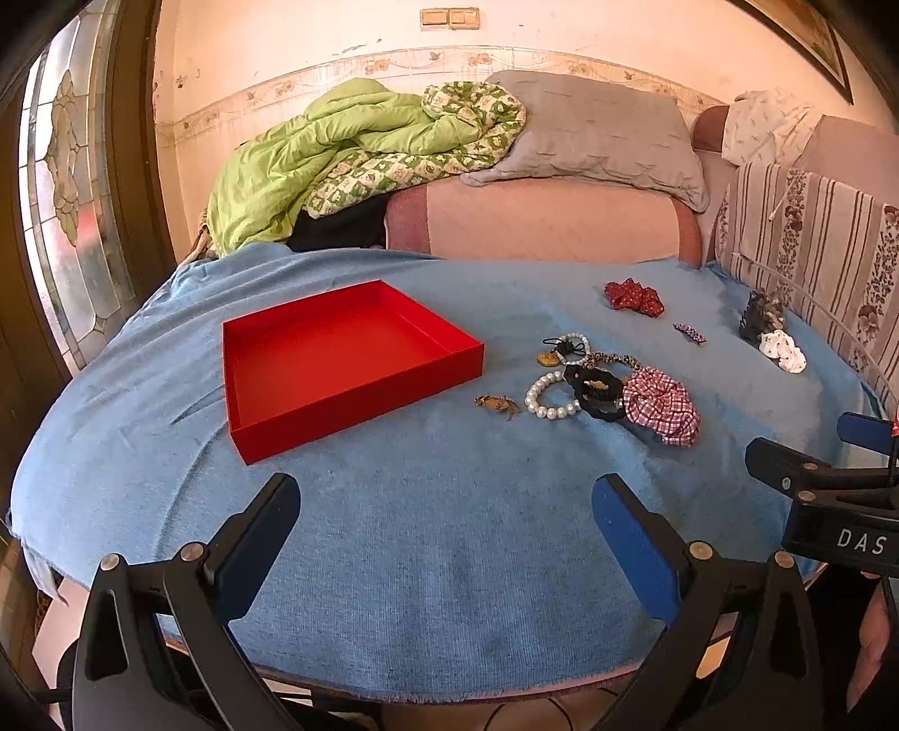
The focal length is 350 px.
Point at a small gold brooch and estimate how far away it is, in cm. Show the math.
Pixel: (498, 404)
Edge pixels: (477, 396), (520, 411)
Apparent size = sqrt((520 - 477)^2 + (411 - 396)^2) = 46 px
Physical size ≈ 4.0 cm
Distance from the camera = focal length * physical size / apparent size = 350 * 4.0 / 46 = 30.4 cm
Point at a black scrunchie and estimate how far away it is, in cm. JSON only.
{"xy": [599, 394], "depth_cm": 28.7}
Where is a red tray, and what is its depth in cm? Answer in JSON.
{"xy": [337, 360], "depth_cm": 36.1}
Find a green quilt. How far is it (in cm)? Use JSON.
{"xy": [315, 152], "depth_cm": 65.7}
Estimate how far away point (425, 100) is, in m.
0.632
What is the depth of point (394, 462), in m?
0.246
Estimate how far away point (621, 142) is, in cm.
62.7
